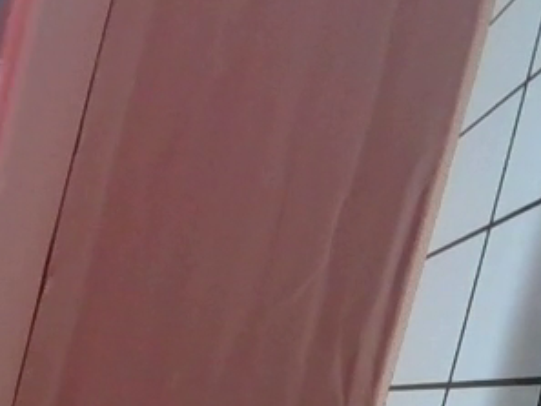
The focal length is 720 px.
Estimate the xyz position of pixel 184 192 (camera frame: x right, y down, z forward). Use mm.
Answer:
(-8, -1, 68)

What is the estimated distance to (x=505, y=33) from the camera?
549 mm

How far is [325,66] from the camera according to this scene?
0.07m

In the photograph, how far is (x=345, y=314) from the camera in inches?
2.77

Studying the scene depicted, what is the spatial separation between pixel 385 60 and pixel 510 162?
0.40 meters

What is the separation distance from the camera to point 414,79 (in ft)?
0.24

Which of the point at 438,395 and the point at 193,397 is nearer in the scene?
the point at 193,397

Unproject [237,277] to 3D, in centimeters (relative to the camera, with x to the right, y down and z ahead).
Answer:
(-0.3, 0.7, 6.9)

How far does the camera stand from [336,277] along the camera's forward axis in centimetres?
7.0

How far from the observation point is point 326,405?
70mm

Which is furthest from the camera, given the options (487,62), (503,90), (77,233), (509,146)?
(487,62)

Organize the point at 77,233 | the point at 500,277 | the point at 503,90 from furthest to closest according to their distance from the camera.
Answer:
the point at 503,90 > the point at 500,277 > the point at 77,233

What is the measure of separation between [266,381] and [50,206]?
2.6cm

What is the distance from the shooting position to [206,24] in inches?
2.74

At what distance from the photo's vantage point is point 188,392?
0.220ft

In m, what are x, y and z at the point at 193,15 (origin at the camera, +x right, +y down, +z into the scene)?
(-0.007, -0.017, 0.070)

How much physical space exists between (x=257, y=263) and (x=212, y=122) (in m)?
0.01

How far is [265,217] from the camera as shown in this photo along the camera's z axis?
0.229 ft

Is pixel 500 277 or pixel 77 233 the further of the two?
pixel 500 277

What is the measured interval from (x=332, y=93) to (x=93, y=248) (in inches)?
1.06

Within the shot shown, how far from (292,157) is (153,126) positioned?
0.01 meters

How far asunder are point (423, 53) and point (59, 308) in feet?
0.14

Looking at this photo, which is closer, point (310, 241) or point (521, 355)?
point (310, 241)
